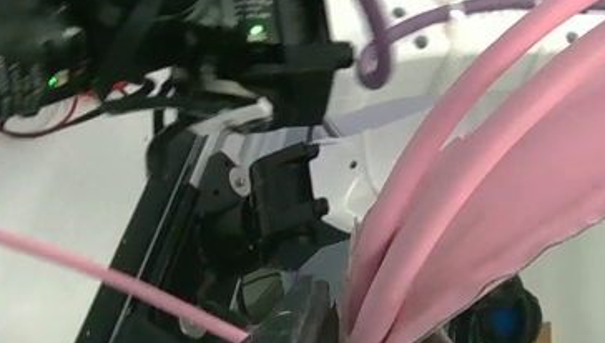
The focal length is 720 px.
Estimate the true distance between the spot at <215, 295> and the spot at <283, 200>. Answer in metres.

0.127 metres

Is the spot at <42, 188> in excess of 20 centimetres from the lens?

yes

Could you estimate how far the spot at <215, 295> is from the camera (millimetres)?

631 millimetres

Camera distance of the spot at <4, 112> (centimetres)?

30.1 centimetres

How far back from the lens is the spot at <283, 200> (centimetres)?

55.8 centimetres

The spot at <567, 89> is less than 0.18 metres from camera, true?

yes

